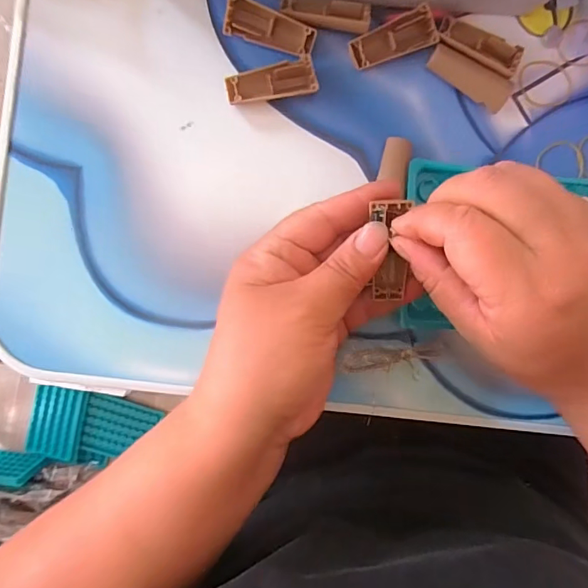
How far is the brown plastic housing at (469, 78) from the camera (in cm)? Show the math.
Opposite edges: (430, 56), (507, 100)
Actual size ~ 5.2 cm
Size in the image = sqrt((507 - 430)**2 + (100 - 56)**2) = 89 px
Focal length ~ 460 px
Depth = focal length * actual size / size in the image = 460 * 5.2 / 89 = 26.9 cm
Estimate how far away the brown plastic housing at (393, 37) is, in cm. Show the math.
Opposite edges: (349, 53), (435, 22)
Actual size ~ 5.1 cm
Size in the image = sqrt((435 - 349)**2 + (53 - 22)**2) = 91 px
Depth = focal length * actual size / size in the image = 460 * 5.1 / 91 = 25.8 cm
